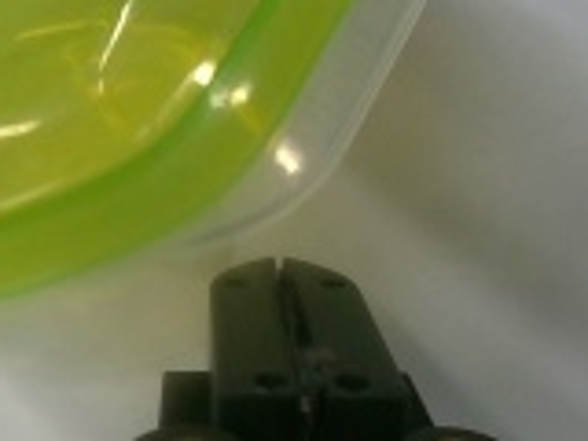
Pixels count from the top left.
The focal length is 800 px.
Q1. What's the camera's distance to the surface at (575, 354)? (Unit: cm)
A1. About 11.9 cm.

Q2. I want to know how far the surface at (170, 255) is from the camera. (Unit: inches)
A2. About 4.8 in.

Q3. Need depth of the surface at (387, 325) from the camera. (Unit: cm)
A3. About 12.3 cm.

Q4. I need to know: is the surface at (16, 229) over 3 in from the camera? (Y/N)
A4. Y.

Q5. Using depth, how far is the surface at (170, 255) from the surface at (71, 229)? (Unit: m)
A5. About 0.018 m.

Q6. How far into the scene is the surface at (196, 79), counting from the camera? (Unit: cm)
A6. About 14.3 cm.

